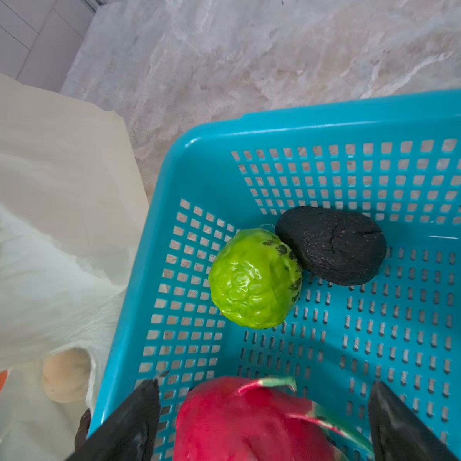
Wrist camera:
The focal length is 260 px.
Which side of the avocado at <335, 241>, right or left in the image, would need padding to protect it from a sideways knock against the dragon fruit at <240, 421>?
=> left
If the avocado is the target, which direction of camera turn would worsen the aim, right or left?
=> left
